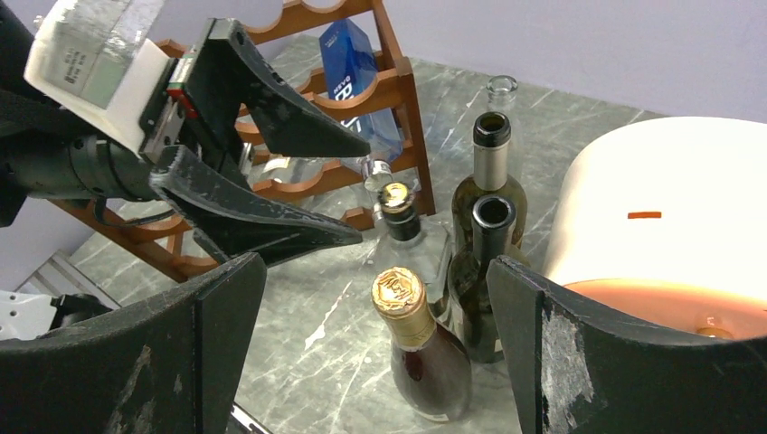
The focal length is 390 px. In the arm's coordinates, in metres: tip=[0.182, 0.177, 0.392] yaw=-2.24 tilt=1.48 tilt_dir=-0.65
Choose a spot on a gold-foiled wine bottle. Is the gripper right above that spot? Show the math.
Gold-foiled wine bottle: pixel (409, 316)
Spot straight below the gripper: (418, 358)
Error right in the image ≈ 0.002 m
Error up in the image ≈ 0.005 m
Image right, in the arm's axes = (cos(yaw), sin(yaw)) = (cos(-2.24), sin(-2.24)) = (-0.620, -0.784)
Image up, in the arm's axes = (-sin(yaw), cos(yaw)) = (0.784, -0.620)
Move = error right × image right + error up × image up = 0.002 × (-0.620, -0.784) + 0.005 × (0.784, -0.620) = (0.003, -0.005) m
New position = tip + move = (0.182, 0.177) + (0.003, -0.005) = (0.185, 0.172) m
Distance to move = √(0.003² + (-0.005)²) = 0.006 m
Lined up (within 0.02 m)? 0.006 < 0.02, so yes
